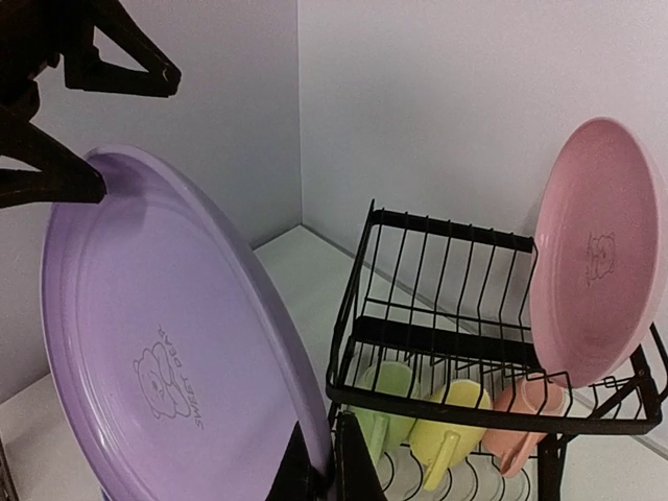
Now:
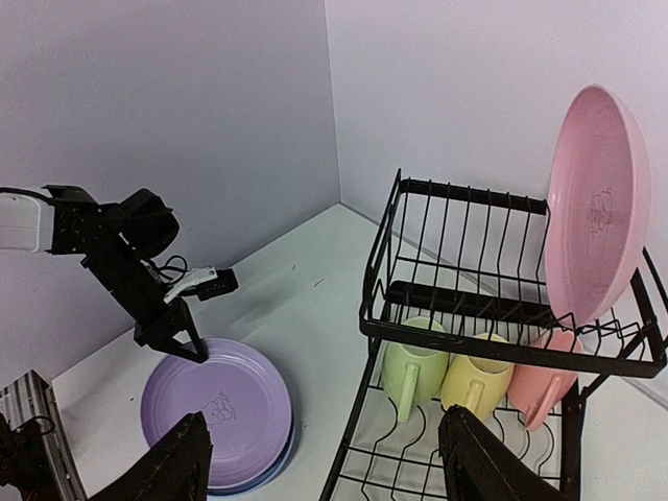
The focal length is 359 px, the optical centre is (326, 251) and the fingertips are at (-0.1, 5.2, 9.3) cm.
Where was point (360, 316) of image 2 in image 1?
[326, 380]
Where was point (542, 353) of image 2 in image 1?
[534, 419]
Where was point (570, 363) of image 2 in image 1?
[563, 428]
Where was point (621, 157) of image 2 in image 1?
[633, 202]
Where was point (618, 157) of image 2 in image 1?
[629, 201]
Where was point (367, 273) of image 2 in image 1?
[336, 330]
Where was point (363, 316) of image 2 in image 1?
[329, 381]
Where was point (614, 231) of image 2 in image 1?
[616, 281]
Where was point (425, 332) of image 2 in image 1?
[403, 400]
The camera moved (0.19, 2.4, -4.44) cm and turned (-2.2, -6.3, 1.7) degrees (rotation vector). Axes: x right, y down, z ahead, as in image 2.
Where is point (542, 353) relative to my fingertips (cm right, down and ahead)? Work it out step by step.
Match in image 1: (534, 419)
Lens distortion: too large to triangulate
Depth ~ 21.9 cm
Right of the camera ~ 15.5 cm
Down from the camera ~ 7.3 cm
From the fingertips = (right, down, depth) - fingertips = (15.5, 7.3, 21.9) - (-0.1, 5.2, 9.3) = (15.6, 2.1, 12.6) cm
Is that point where the fingertips would close? no
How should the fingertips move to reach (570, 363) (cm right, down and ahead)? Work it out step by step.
Match in image 1: (563, 428)
Lens distortion: too large to triangulate
Depth ~ 21.5 cm
Right of the camera ~ 18.0 cm
Down from the camera ~ 8.3 cm
From the fingertips = (right, down, depth) - fingertips = (18.0, 8.3, 21.5) - (-0.1, 5.2, 9.3) = (18.1, 3.1, 12.2) cm
Is that point where the fingertips would close? no
